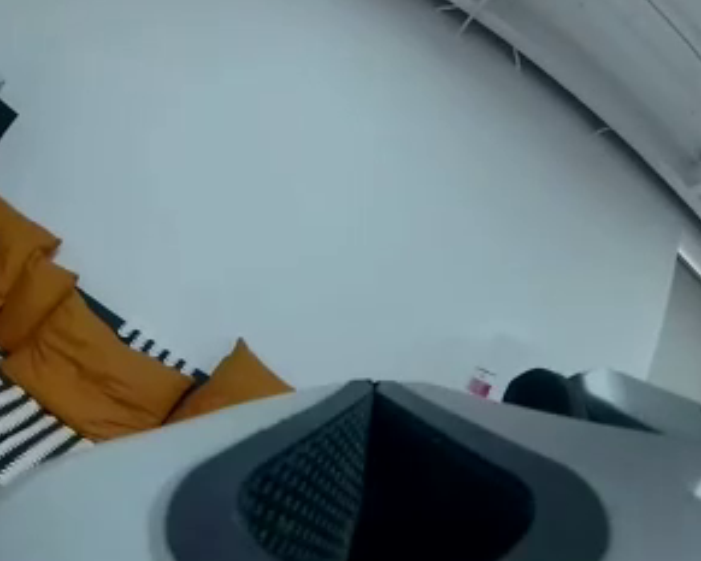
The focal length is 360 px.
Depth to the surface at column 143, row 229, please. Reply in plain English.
The picture puts the surface at column 143, row 229 at a depth of 5.2 ft.
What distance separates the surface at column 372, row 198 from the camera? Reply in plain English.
The picture puts the surface at column 372, row 198 at a depth of 6.0 ft.
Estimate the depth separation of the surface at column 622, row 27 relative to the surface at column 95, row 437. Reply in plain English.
Relative to the camera, the surface at column 622, row 27 is deeper than the surface at column 95, row 437 by 1.0 ft.
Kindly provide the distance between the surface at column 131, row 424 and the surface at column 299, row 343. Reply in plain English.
The surface at column 131, row 424 and the surface at column 299, row 343 sit about 2.6 ft from each other.
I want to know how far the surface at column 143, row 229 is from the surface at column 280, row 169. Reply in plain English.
Straight-line distance, the surface at column 143, row 229 to the surface at column 280, row 169: 2.4 ft.
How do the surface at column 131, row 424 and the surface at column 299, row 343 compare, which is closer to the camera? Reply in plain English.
Of the surface at column 131, row 424 and the surface at column 299, row 343, the one in front from the camera's view is the surface at column 131, row 424.
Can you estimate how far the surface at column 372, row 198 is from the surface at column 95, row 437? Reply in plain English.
Straight-line distance, the surface at column 95, row 437 to the surface at column 372, row 198: 5.2 ft.
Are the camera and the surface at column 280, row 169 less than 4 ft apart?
Nope
